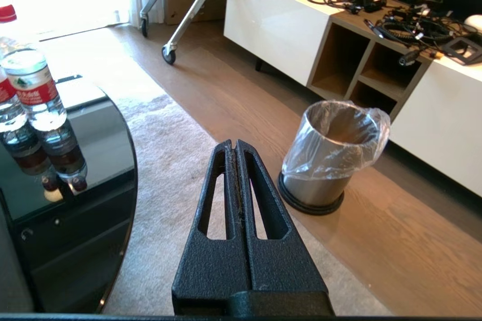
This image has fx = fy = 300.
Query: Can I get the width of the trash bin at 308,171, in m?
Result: 0.180 metres, roughly.
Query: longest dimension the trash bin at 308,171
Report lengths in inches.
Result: Looks like 14.1 inches.
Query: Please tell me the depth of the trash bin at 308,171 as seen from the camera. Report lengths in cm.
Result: Maybe 78.5 centimetres.
